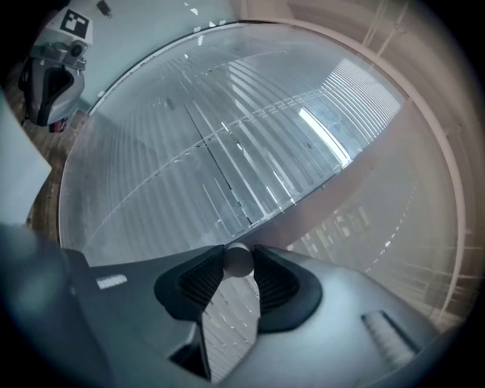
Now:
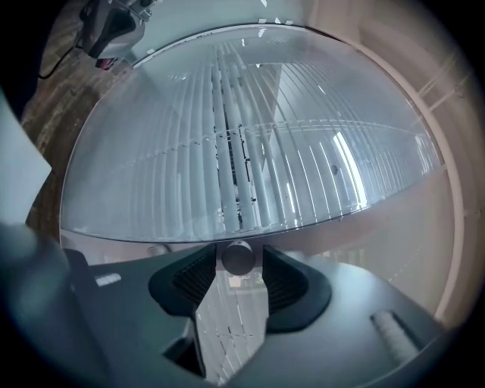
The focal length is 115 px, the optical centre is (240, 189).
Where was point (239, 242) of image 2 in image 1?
[235, 245]
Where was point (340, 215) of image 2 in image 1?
[322, 183]
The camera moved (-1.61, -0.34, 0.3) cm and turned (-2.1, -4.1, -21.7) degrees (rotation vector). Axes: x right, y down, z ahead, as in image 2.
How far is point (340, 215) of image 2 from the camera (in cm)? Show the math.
In image 1: (322, 183)
Lens distortion: too large to triangulate
Estimated depth ≈ 10.1 cm
